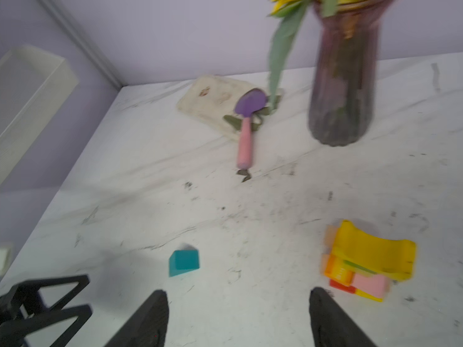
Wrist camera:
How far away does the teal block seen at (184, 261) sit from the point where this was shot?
Looks like 34.1cm.
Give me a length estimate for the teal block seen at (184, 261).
It comes to about 4.8cm.
